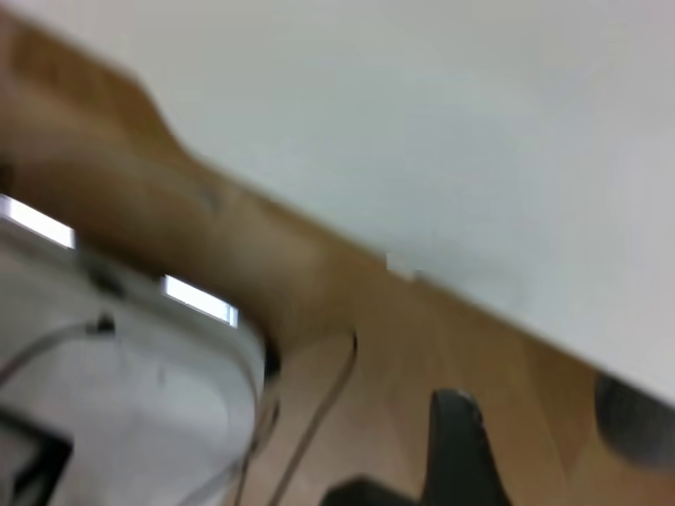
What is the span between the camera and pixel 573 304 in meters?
0.402

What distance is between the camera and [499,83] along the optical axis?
1.266 feet

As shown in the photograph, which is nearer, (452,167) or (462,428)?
(462,428)

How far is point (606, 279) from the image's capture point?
402 millimetres

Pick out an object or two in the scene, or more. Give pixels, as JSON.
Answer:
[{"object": "brown wooden floor", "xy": [348, 315]}, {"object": "shiny grey metal box", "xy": [117, 390]}]

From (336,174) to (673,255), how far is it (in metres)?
0.215

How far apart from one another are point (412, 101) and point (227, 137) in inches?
4.43

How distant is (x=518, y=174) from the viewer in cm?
39.2

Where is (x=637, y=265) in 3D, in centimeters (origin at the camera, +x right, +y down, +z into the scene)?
(19.0, 0.4, 40.2)

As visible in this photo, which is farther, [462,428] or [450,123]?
[450,123]

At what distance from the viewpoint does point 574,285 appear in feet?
1.315

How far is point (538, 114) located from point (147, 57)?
233 mm

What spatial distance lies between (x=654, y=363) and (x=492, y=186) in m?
0.153

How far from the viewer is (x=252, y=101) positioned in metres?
0.379

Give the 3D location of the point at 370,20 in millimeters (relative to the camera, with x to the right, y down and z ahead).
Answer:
(23, -139, 377)

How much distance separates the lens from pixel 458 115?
387mm

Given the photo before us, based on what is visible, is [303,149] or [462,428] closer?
[462,428]

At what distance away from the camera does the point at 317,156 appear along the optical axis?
385mm
